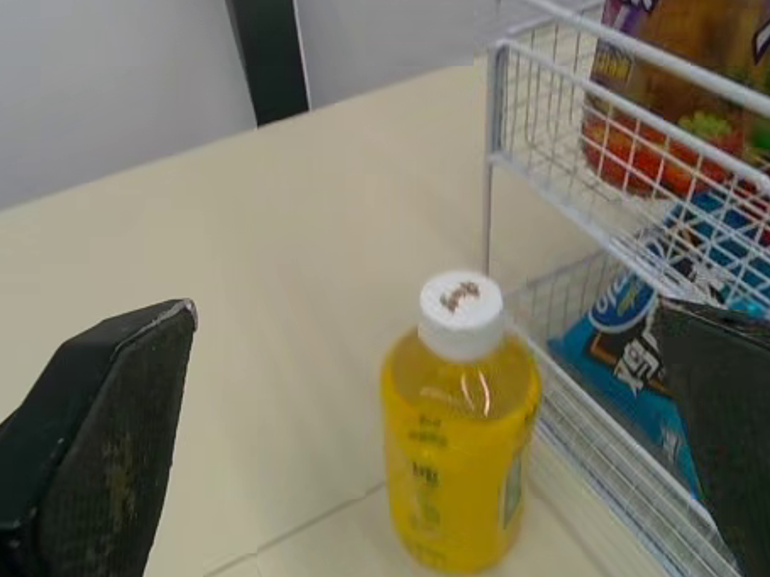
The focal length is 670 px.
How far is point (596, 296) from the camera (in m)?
0.406
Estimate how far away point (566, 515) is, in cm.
32.5
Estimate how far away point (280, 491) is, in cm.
35.0
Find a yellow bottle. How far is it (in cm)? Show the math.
Location: (457, 434)
Edges: (383, 409), (530, 433)
Size in the image = sqrt((530 - 383)**2 + (433 - 409)**2) = 149 px
Real size ~ 5.6 cm
Distance from the camera = focal length * real size / size in the image = 670 * 5.6 / 149 = 25.2 cm
